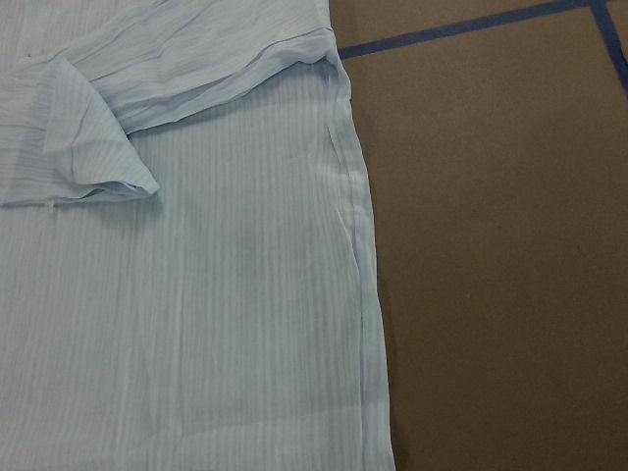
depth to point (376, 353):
26.3 cm
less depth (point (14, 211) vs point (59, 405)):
point (59, 405)
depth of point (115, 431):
27.7 cm
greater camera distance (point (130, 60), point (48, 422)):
point (130, 60)
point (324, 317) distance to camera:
27.7 cm
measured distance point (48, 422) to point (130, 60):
27.7 cm
